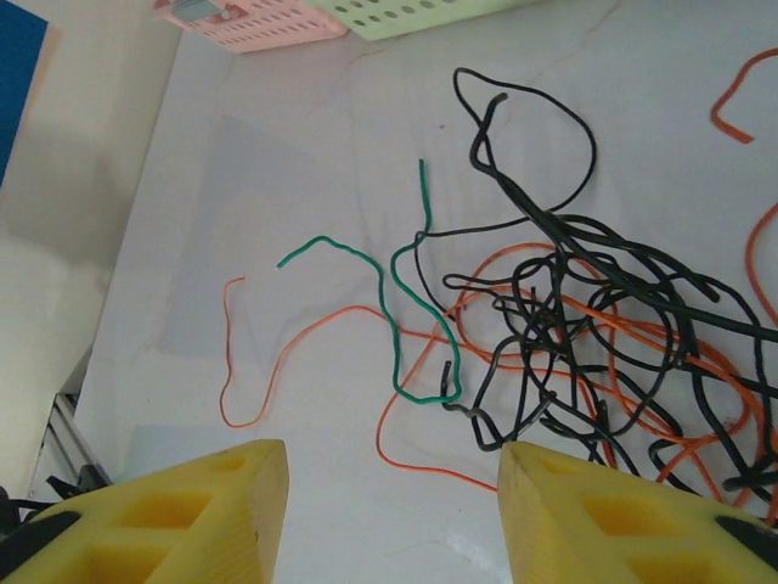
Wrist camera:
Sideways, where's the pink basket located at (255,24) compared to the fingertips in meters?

Something like 0.108 metres to the left.

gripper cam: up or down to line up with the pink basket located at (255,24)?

Nudge it up.

